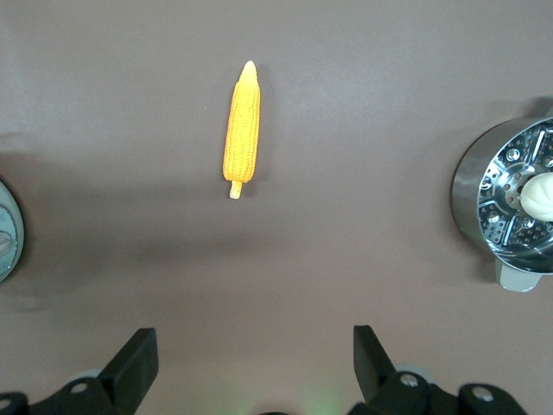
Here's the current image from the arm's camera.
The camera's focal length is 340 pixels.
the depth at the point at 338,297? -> 23.7 in
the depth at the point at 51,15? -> 20.0 in
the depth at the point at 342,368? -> 25.0 in
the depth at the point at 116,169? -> 22.0 in
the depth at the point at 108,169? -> 22.0 in
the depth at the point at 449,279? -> 23.3 in
